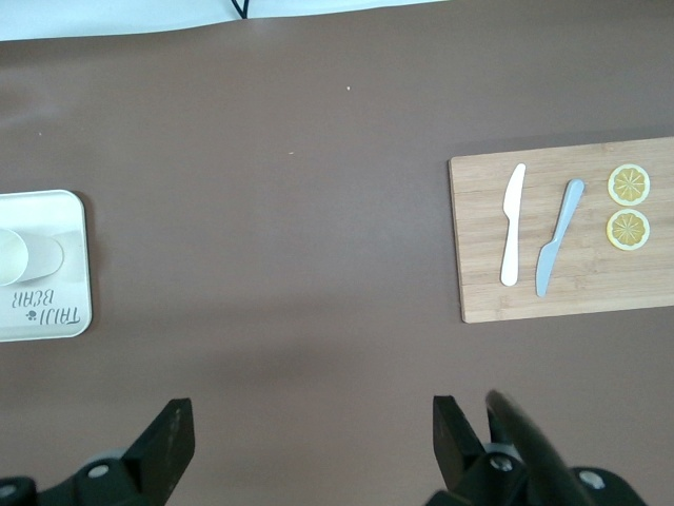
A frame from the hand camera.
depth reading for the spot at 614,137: 586 mm
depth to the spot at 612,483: 93 mm
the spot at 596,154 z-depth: 574 mm
